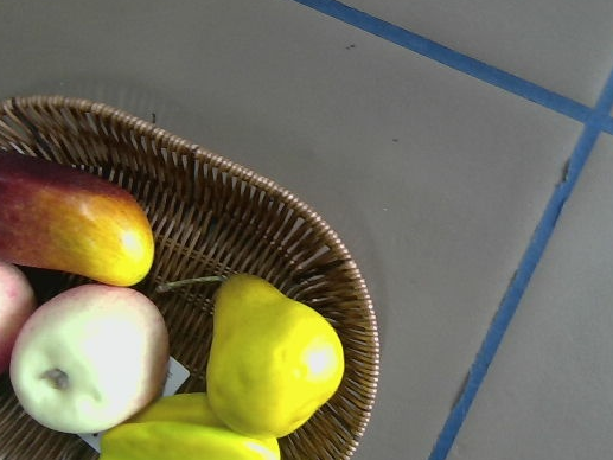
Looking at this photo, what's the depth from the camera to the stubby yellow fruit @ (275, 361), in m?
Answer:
0.282 meters
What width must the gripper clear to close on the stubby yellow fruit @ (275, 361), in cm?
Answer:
7.3 centimeters
